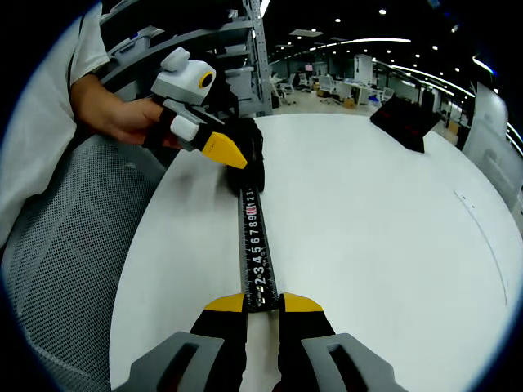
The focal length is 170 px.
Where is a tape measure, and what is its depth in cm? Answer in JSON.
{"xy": [260, 290], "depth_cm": 11.2}
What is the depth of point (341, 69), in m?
3.65
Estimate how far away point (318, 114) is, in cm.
47.4
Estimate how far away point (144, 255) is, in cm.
16.3
